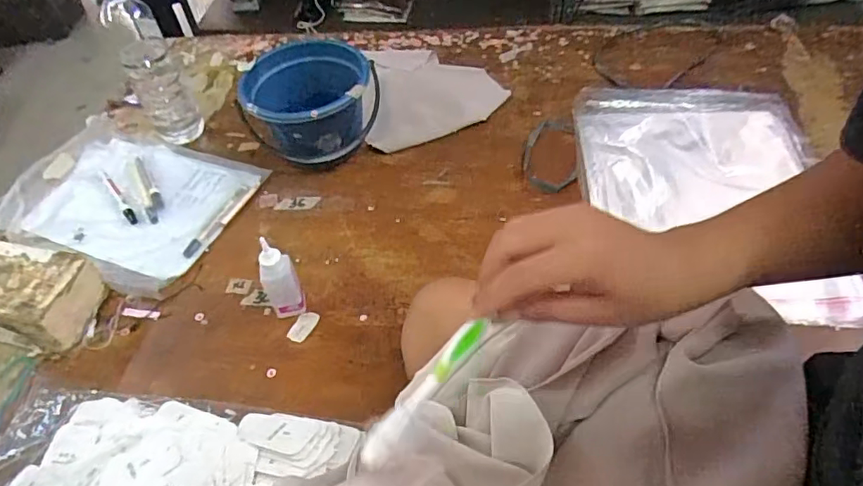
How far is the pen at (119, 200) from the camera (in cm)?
85.1
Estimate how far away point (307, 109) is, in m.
0.799
